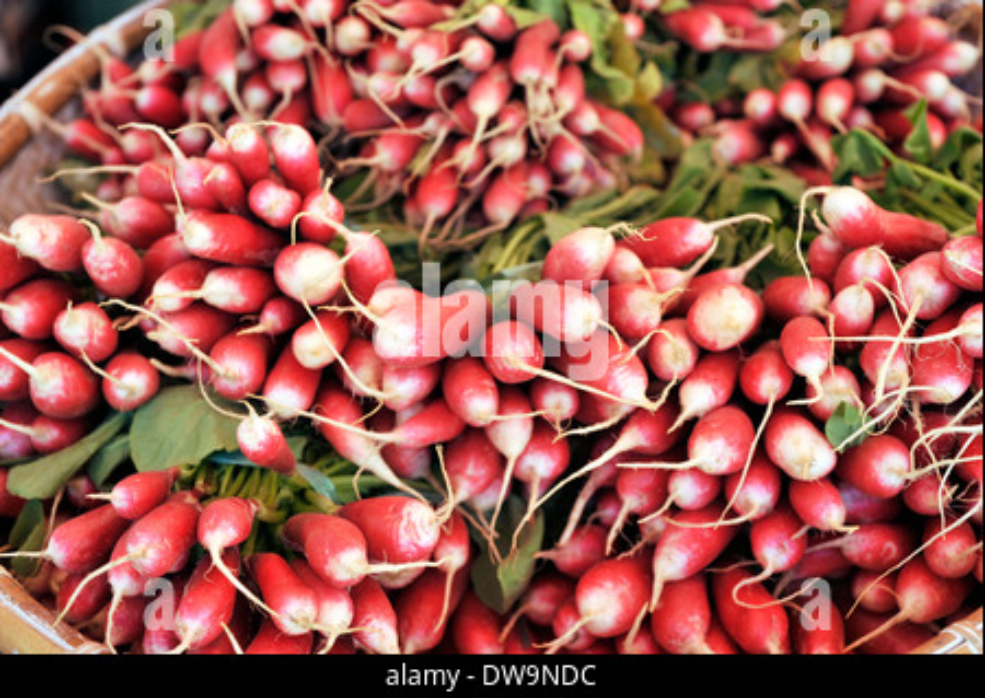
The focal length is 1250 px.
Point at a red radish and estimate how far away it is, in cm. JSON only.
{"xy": [679, 239], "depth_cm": 56.3}
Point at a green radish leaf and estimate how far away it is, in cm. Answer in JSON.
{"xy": [513, 565], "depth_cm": 55.2}
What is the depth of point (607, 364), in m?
0.52
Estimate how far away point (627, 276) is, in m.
0.55
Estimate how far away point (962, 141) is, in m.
0.67
